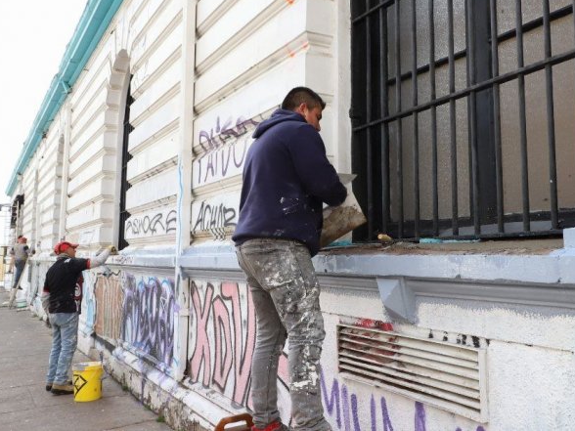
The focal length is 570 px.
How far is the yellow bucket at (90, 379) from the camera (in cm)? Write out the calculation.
Edge pixels: (88, 361), (88, 402)
True size ~ 40.3 cm
Size in the image = 402 - 361 = 41 px
Distance = focal length * true size / size in the image = 570 * 40.3 / 41 = 560.3 cm
